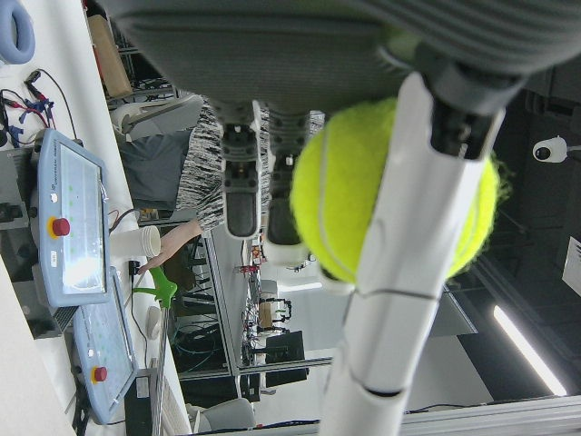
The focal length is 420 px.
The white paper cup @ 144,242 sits 104cm from the camera.
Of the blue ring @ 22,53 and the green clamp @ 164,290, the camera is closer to the blue ring.
